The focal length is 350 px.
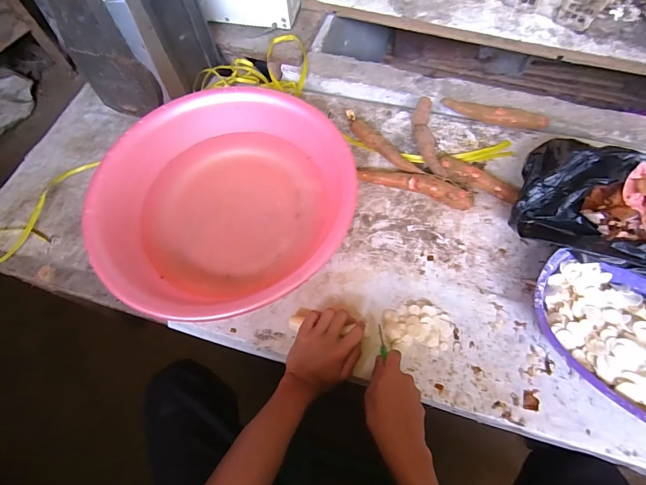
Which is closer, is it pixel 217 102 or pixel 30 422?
pixel 217 102

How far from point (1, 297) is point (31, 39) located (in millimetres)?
1261

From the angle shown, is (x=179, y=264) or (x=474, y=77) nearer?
(x=179, y=264)

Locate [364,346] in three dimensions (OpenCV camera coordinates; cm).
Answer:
(6.5, 16.2, 55.2)

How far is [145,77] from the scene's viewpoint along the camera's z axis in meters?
0.672

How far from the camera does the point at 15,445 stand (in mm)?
1048

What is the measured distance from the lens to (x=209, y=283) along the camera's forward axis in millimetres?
589

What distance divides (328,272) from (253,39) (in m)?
0.588

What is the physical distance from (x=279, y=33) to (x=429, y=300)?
673mm

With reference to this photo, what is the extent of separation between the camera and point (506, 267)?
1.945 feet

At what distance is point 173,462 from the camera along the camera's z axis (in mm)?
551

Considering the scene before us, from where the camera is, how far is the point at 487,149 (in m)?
0.690

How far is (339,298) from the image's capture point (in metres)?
0.583

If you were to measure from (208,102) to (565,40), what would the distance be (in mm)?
751

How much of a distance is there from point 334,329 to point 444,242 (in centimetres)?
25.8

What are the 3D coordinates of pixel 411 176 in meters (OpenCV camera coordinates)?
(0.163, -0.121, 0.645)

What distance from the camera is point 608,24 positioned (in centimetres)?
76.8

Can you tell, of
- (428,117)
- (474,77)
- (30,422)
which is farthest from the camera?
(474,77)

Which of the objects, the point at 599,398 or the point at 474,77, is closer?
the point at 599,398

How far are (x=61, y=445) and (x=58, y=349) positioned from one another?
301mm

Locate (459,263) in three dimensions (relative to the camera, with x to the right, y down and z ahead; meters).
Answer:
(0.231, 0.035, 0.598)

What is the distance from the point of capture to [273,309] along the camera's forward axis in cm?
57.9

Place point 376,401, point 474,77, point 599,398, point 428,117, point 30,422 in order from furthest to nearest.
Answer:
1. point 474,77
2. point 30,422
3. point 428,117
4. point 599,398
5. point 376,401
